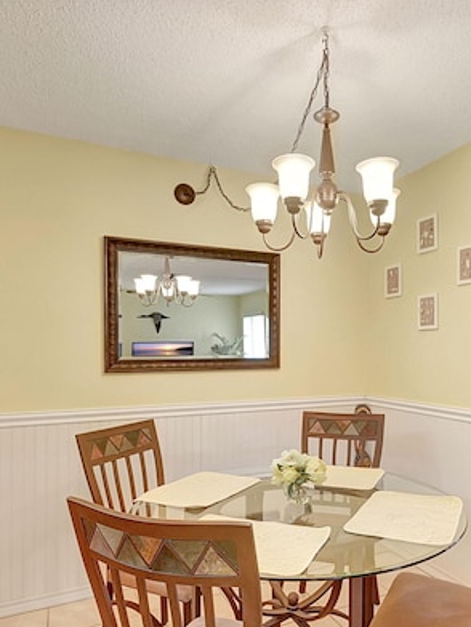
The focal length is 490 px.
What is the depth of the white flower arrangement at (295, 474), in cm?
186.3
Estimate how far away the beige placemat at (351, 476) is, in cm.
217.0
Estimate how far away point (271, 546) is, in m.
1.468
